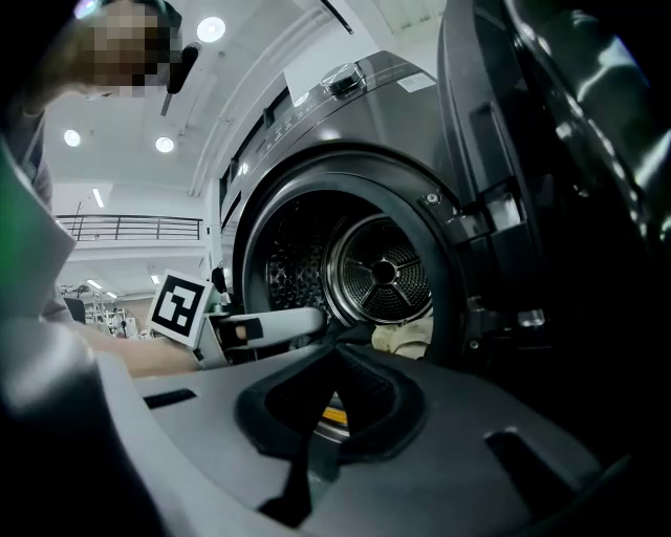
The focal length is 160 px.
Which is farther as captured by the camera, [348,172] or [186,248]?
[186,248]

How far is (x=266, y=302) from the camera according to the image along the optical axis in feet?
1.29

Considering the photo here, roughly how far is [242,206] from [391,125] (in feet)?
1.01

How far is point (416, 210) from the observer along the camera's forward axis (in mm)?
143

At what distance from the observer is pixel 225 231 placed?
14.99 inches

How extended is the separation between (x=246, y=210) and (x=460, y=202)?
0.35 meters

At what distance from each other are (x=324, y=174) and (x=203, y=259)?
5.35 meters

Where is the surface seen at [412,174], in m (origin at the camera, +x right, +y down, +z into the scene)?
(0.080, -0.086, 0.143)

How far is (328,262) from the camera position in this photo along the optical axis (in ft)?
2.37

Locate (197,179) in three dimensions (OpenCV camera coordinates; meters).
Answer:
(-4.331, -2.518, 3.837)

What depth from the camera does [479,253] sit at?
8.5 cm

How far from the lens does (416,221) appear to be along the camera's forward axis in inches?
5.64

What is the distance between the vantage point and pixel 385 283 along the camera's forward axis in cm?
64.3

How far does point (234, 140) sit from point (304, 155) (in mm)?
4765

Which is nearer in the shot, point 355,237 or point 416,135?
point 416,135

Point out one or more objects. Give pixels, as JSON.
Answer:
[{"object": "cloth", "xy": [403, 338]}]

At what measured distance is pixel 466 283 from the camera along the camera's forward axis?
0.389ft

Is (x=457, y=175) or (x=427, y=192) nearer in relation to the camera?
(x=457, y=175)
